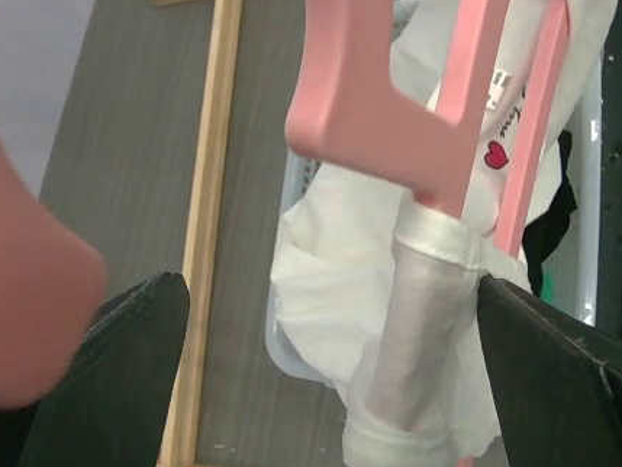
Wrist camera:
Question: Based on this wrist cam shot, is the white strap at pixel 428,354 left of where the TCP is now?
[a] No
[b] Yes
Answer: a

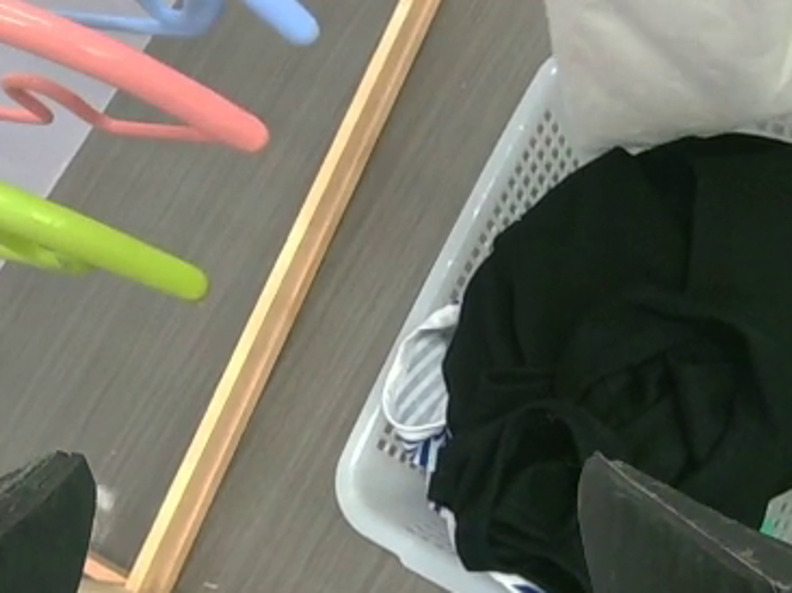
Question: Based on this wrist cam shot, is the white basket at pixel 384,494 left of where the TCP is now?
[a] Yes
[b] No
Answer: b

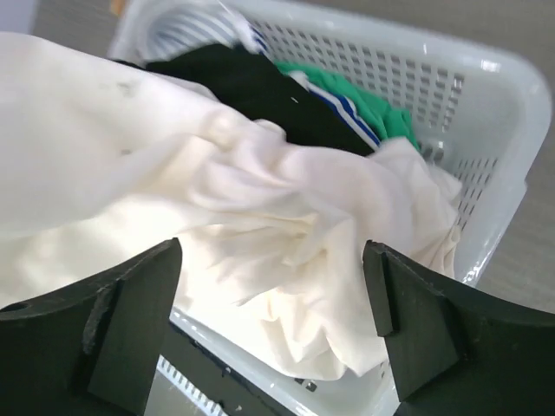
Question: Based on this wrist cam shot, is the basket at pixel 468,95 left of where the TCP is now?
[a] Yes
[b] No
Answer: b

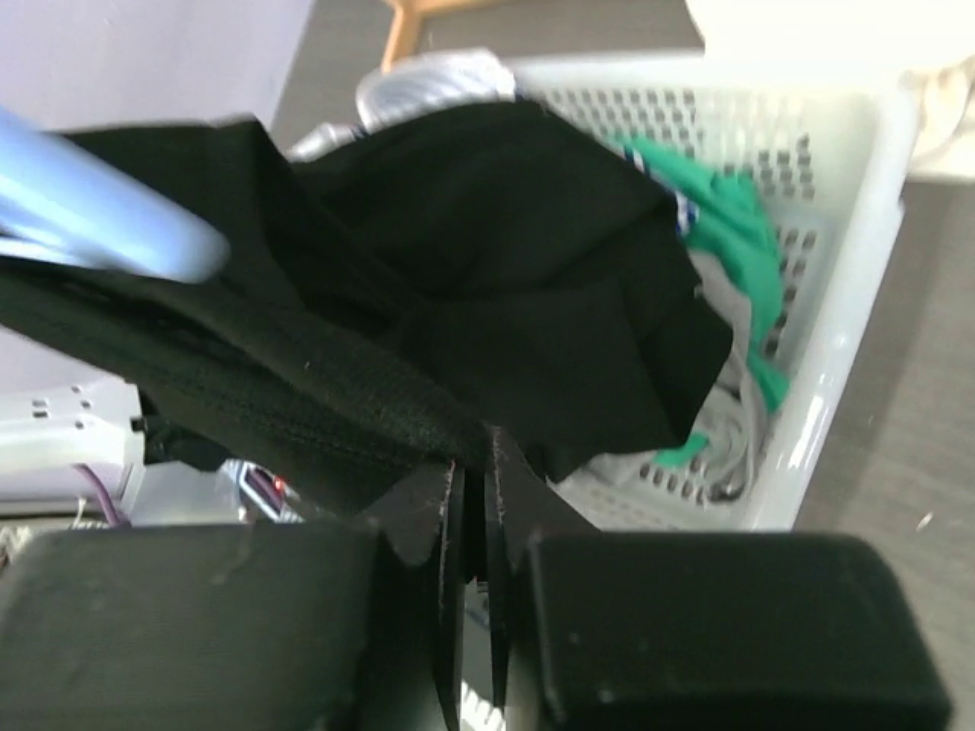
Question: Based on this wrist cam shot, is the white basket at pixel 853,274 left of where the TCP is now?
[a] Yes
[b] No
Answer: b

